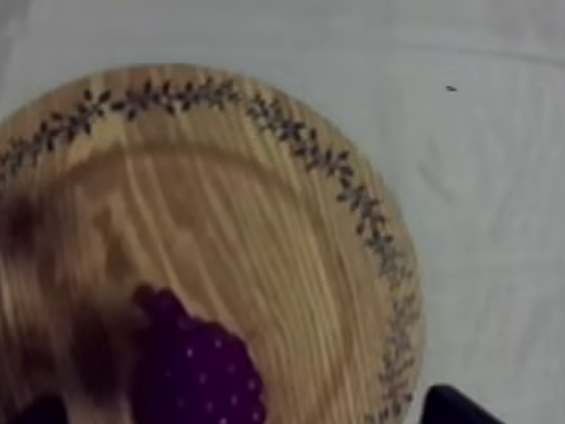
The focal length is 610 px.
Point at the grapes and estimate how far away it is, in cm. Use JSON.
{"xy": [201, 415], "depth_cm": 36.1}
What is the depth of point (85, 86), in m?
0.41
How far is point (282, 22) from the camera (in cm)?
44.7
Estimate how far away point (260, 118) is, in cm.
43.0
